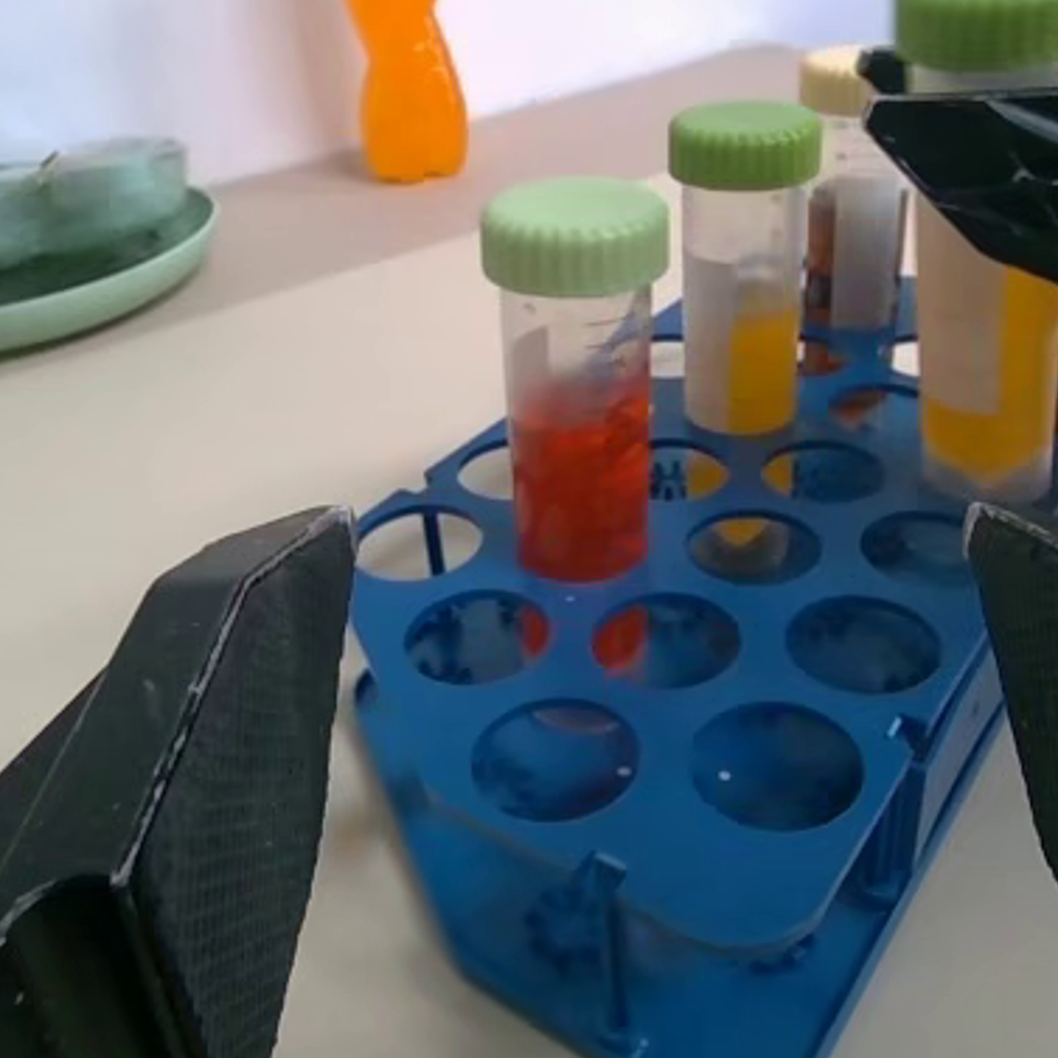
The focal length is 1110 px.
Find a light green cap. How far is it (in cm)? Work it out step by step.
Pixel: (568, 234)
Edges: (484, 237), (666, 237)
Size in pixels = 666 - 484 = 182 px
Real size: about 3.2 cm
Depth = focal length * real size / size in pixels = 1110 * 3.2 / 182 = 19.5 cm
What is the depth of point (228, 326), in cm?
48.4
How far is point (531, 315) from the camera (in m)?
0.194
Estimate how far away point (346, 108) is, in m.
0.699
